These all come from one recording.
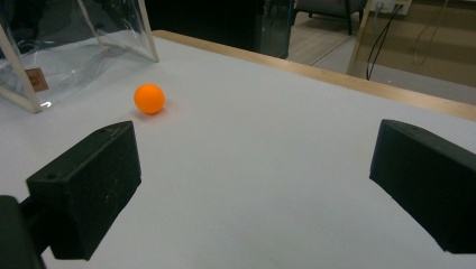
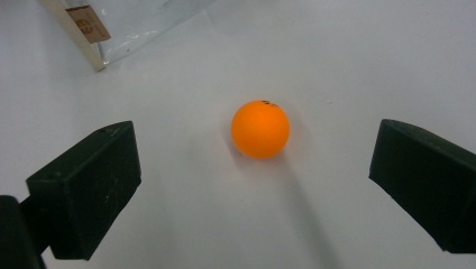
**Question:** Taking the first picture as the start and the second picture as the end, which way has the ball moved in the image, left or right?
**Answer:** right

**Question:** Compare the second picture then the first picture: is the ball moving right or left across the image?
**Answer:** left

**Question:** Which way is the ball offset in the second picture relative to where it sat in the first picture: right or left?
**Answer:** right

